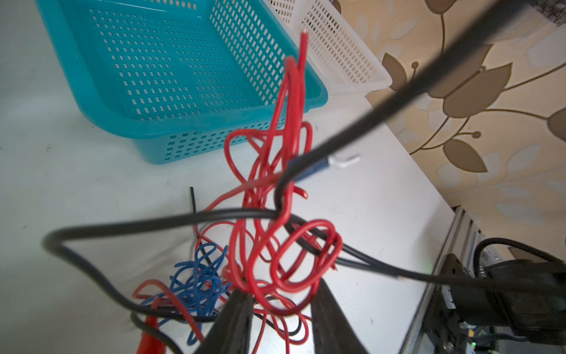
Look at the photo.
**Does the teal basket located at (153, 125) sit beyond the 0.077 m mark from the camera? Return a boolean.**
true

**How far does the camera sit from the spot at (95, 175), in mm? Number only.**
198

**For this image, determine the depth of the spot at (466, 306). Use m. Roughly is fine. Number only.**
0.31

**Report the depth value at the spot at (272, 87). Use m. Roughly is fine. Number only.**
0.33

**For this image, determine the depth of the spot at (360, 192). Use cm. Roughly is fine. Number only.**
38

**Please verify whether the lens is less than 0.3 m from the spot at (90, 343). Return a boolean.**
true

